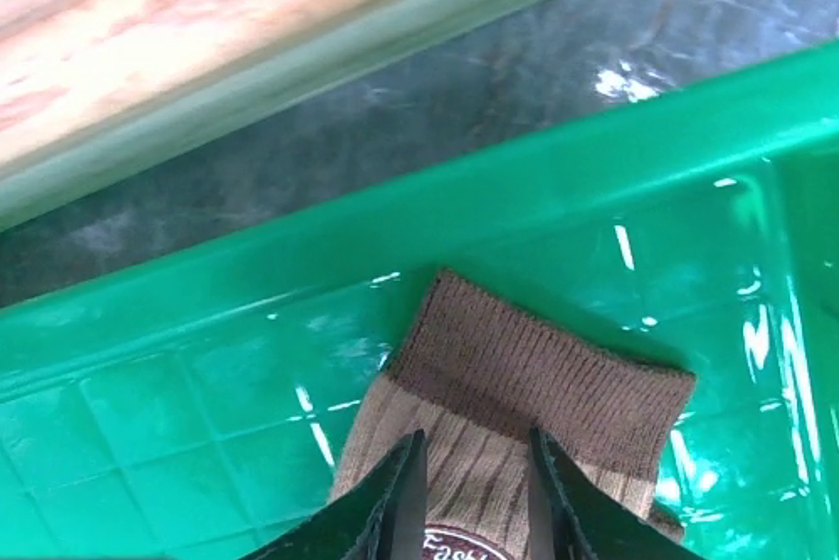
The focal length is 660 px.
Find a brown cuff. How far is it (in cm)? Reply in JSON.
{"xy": [476, 355], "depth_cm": 15.2}
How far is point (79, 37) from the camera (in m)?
0.09
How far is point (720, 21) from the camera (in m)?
0.13
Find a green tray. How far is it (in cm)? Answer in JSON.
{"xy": [786, 229], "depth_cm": 14.0}
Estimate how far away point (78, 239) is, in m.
0.15
